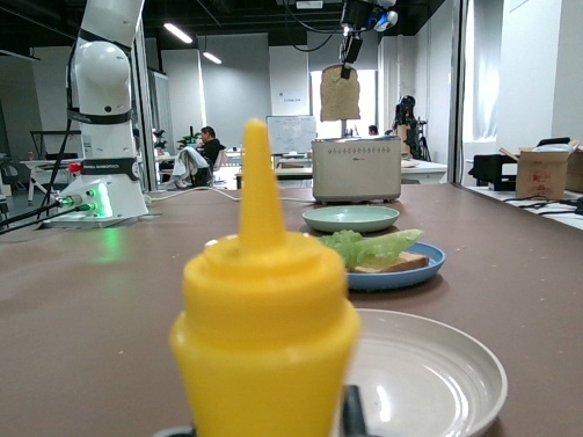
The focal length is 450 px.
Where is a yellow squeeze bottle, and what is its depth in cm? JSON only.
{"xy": [263, 337], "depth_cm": 8.4}
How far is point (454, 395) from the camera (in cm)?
29.4
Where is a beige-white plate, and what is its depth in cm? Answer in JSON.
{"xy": [434, 386], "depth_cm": 30.9}
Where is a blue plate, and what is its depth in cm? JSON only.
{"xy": [358, 282], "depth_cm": 51.2}
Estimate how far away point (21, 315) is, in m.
0.475
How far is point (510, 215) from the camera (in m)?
1.017
